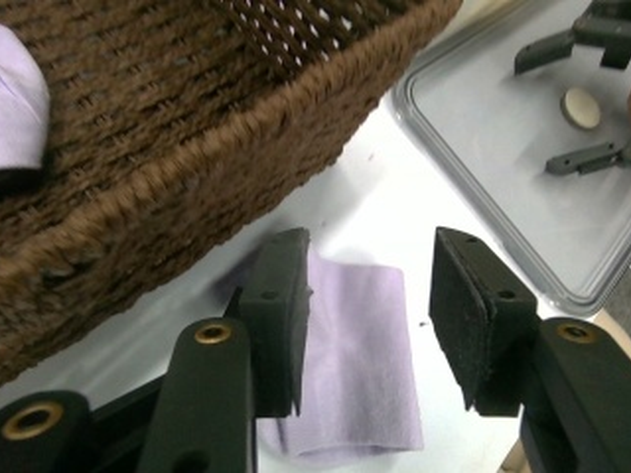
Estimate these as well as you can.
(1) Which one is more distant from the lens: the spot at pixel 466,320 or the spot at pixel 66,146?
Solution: spot at pixel 66,146
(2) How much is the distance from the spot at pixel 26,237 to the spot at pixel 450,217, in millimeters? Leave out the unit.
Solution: 219
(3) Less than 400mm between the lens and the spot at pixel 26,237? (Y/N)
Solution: Y
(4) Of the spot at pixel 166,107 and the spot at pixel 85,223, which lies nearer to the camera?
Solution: spot at pixel 85,223
